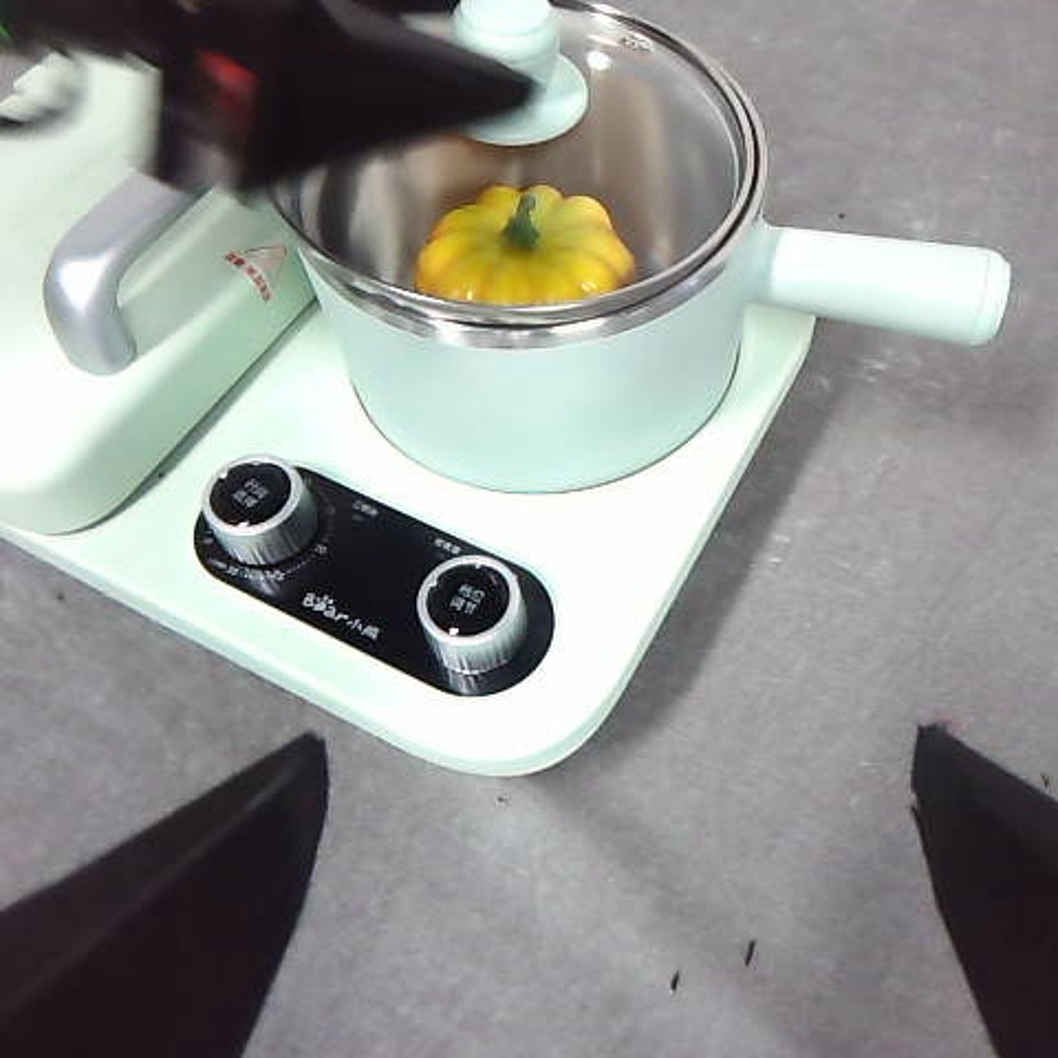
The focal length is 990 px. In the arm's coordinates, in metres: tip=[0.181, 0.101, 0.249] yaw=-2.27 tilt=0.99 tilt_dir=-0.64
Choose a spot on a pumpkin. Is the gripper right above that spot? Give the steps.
Pumpkin: at (519, 247)
Going straight down, the gripper lands at: (666, 1052)
Error right in the image ≈ -0.044 m
Error up in the image ≈ 0.234 m
Image right, in the arm's axes = (cos(yaw), sin(yaw)) = (cos(-2.27), sin(-2.27)) = (-0.644, -0.765)
Image up, in the arm's axes = (-sin(yaw), cos(yaw)) = (0.765, -0.644)
Move = error right · image right + error up · image up = -0.044 · (-0.644, -0.765) + 0.234 · (0.765, -0.644) = (0.207, -0.117) m
Goal = tip + move = (0.181, 0.101) + (0.207, -0.117) = (0.388, -0.016) m
Length of the move = √(0.207² + (-0.117)²) = 0.238 m
Lined up (within 0.02 m)? 0.238 ≥ 0.02, so no
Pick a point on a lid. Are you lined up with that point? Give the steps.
Lid: at (666, 142)
Going straight down, the gripper lands at: (666, 1052)
Error right in the image ≈ 0.009 m
Error up in the image ≈ 0.266 m
Image right, in the arm's axes = (cos(yaw), sin(yaw)) = (cos(-2.27), sin(-2.27)) = (-0.644, -0.765)
Image up, in the arm's axes = (-sin(yaw), cos(yaw)) = (0.765, -0.644)
Move = error right · image right + error up · image up = 0.009 · (-0.644, -0.765) + 0.266 · (0.765, -0.644) = (0.198, -0.178) m
Goal = tip + move = (0.181, 0.101) + (0.198, -0.178) = (0.379, -0.077) m
Length of the move = √(0.198² + (-0.178)²) = 0.266 m
Lined up (within 0.02 m)? 0.266 ≥ 0.02, so no
